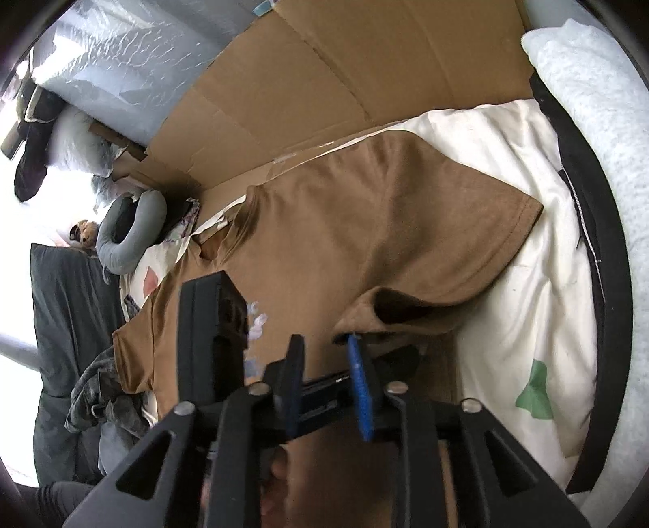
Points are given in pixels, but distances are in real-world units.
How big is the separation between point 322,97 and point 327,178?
121 mm

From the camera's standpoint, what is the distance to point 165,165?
505 mm

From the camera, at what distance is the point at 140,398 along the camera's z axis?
0.43 metres

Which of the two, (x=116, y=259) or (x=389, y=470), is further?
(x=116, y=259)

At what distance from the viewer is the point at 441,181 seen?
0.622ft

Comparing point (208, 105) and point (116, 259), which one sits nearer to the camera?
point (208, 105)

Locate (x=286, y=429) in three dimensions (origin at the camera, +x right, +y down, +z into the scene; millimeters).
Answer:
(-12, 51, 68)

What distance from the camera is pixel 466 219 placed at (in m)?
0.17

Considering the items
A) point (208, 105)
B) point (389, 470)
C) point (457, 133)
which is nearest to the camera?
point (389, 470)

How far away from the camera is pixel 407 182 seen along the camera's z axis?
0.674ft

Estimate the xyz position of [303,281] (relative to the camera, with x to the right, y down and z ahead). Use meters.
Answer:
(-0.022, 0.009, 0.246)

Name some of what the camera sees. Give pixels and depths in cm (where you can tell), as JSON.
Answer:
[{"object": "grey neck pillow", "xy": [129, 228], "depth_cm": 51.5}, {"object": "hem", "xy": [377, 312]}, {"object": "cream quilt", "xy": [507, 284], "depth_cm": 13.9}]

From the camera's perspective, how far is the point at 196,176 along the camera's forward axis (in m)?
0.54

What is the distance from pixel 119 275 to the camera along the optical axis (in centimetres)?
56.5

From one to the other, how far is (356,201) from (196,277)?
31.0cm

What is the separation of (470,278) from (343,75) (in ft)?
0.85

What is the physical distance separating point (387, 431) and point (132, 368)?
0.61 m

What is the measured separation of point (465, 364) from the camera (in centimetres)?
14.1
